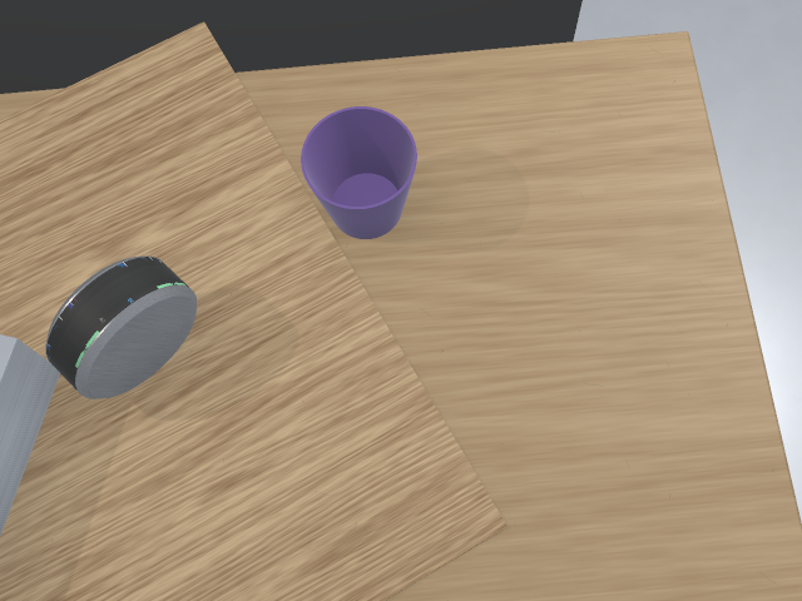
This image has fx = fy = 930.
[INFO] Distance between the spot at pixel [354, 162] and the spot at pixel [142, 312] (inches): 7
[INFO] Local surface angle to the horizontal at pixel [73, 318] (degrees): 22
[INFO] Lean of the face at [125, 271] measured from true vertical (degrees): 59
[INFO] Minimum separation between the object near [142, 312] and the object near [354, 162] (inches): 4
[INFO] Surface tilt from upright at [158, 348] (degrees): 0
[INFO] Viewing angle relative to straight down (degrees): 20
